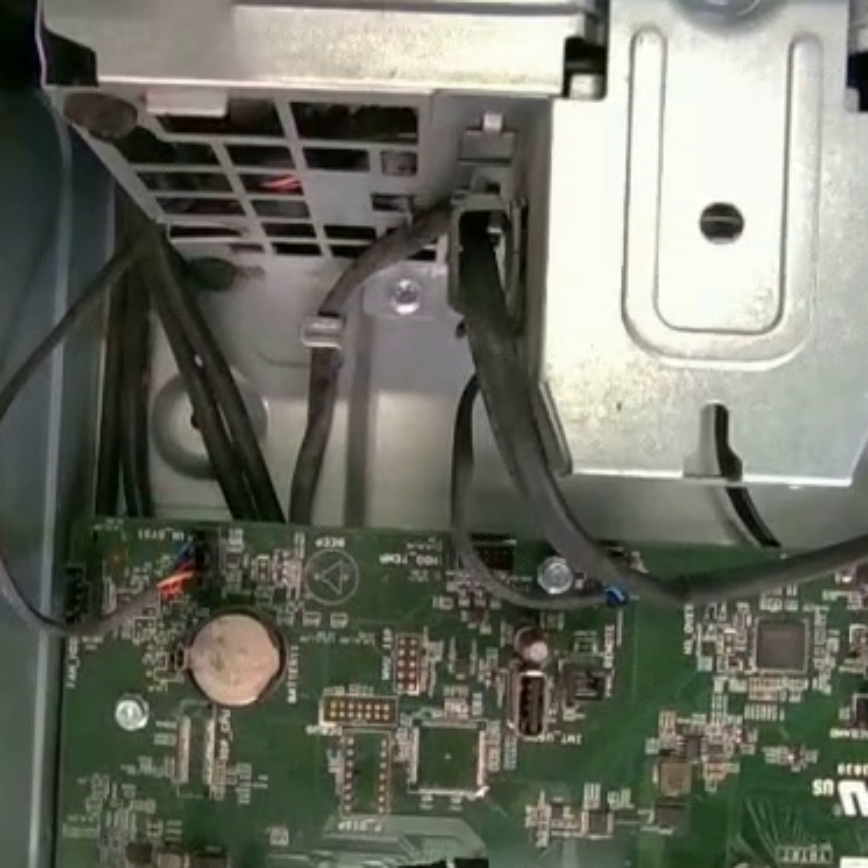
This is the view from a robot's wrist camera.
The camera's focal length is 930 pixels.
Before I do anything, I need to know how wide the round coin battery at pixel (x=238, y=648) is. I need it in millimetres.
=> 21
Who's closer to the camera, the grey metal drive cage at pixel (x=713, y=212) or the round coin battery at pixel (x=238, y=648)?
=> grey metal drive cage
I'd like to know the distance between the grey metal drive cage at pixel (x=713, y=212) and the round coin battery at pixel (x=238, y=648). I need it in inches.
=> 5.1
